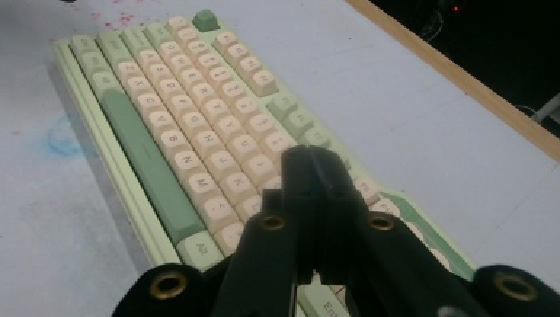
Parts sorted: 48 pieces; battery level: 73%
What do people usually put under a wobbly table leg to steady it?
A folded piece of paper or card
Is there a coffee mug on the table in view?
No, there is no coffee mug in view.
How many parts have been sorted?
48 pieces have been sorted.
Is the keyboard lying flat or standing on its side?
Lying flat
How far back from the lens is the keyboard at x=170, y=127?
20.6 cm
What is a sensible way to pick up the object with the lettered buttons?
Hold it by the edges of its case so that no keys get pressed or pulled off.
